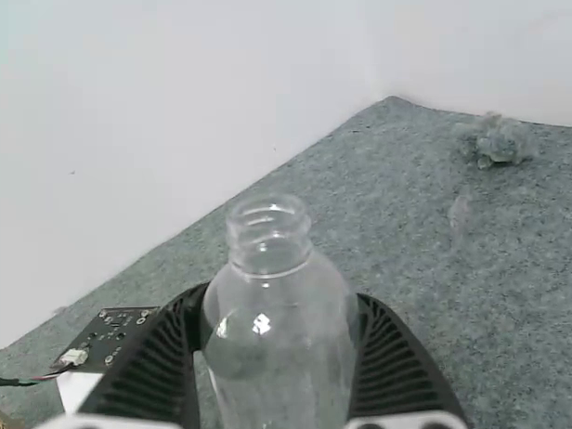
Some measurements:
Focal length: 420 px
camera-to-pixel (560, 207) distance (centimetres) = 35.0
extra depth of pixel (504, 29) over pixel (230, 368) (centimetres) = 34.1
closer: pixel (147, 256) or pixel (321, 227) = pixel (321, 227)
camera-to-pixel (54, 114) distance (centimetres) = 43.9
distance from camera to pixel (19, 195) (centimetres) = 44.3
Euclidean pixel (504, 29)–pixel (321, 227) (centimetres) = 29.5
